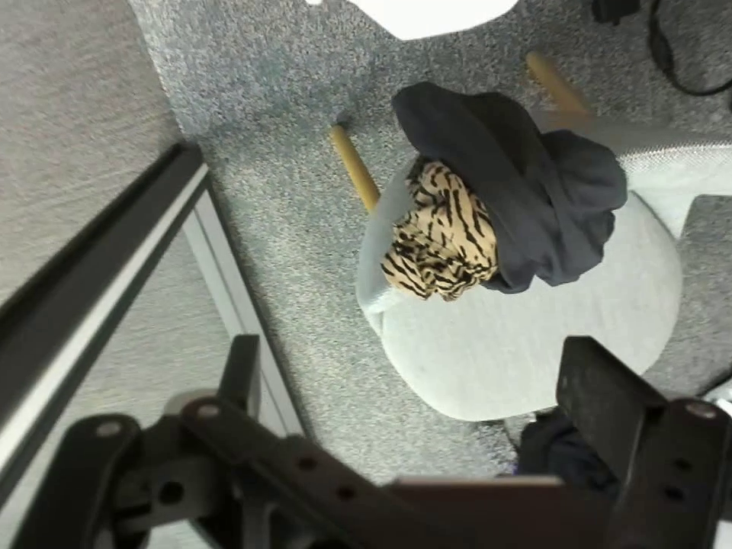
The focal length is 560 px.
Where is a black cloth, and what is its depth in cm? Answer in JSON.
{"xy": [546, 178], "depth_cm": 42.2}
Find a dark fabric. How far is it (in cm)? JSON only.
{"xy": [557, 454], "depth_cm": 143.1}
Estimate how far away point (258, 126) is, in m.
1.212
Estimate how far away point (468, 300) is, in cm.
84.7
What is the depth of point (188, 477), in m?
0.112
